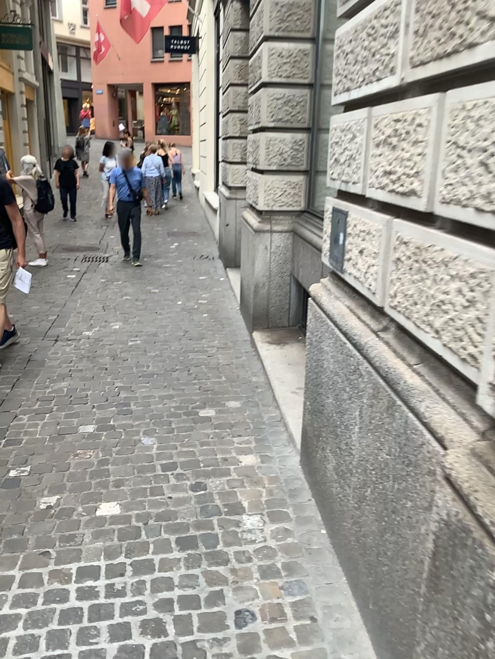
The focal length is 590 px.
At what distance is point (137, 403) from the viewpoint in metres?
3.56

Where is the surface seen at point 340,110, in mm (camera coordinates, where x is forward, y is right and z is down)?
(2240, 352, -835)

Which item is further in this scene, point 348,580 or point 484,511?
point 348,580

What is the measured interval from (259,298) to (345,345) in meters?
2.85

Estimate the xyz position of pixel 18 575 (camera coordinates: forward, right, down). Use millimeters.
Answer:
(2090, -807, 868)

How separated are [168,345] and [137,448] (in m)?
1.64

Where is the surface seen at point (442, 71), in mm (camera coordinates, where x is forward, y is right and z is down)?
(1341, 445, -589)

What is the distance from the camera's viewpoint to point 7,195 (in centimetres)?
437

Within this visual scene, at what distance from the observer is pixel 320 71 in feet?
14.3

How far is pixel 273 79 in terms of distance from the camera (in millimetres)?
4619

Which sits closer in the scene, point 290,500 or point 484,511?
point 484,511

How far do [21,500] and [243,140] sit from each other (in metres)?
3.44

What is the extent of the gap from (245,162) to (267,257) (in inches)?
31.6

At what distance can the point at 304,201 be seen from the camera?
4.81m

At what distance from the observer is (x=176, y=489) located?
8.72 ft

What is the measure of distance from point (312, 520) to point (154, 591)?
71cm

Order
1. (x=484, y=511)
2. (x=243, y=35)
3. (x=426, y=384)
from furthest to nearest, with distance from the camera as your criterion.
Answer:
(x=243, y=35)
(x=426, y=384)
(x=484, y=511)

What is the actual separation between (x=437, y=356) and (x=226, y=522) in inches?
49.9

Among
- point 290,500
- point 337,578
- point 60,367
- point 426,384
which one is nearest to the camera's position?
point 426,384

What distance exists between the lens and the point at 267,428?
3.25m

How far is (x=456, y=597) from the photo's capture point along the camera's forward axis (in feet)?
3.65

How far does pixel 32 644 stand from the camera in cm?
181

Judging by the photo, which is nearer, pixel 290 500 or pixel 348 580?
pixel 348 580
